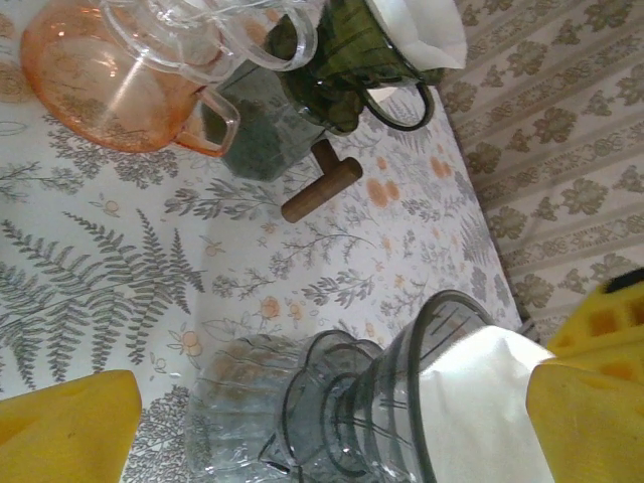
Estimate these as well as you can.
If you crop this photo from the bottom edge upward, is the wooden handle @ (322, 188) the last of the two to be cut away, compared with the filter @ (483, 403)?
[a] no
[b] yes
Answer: [b] yes
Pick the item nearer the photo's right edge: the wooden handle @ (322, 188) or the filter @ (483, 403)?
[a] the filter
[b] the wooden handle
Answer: [a] the filter
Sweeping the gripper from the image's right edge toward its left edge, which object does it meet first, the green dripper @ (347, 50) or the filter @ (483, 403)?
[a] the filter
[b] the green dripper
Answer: [a] the filter
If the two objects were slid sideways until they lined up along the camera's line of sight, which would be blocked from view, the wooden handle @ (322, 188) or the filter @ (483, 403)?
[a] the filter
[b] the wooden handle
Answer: [b] the wooden handle
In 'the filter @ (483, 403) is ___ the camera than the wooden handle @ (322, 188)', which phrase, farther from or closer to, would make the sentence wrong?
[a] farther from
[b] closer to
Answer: [a] farther from
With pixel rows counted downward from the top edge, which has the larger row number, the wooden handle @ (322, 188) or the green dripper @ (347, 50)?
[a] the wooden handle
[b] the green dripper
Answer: [a] the wooden handle
